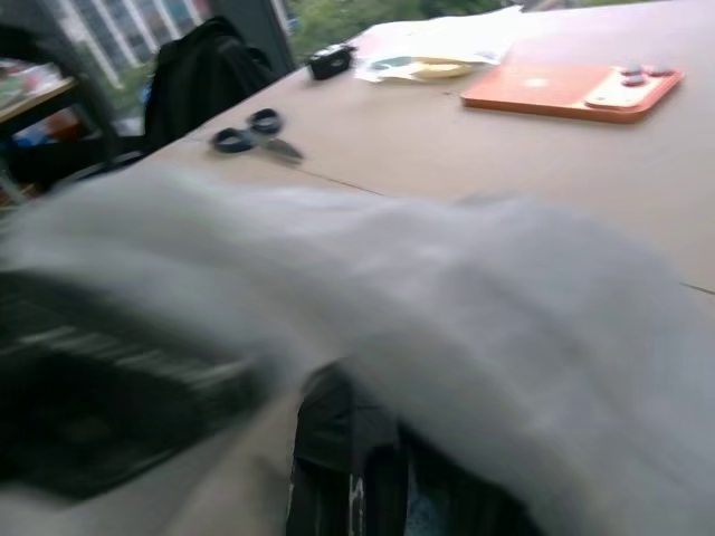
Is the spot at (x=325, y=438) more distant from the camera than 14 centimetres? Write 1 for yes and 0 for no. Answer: 0
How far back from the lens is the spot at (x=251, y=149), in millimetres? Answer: 529 millimetres
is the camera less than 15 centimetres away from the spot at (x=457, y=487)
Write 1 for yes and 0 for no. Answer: 1
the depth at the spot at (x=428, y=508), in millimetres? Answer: 65 millimetres
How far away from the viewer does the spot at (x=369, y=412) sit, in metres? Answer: 0.066 metres
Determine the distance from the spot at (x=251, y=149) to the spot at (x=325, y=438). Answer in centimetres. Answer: 50.8 centimetres
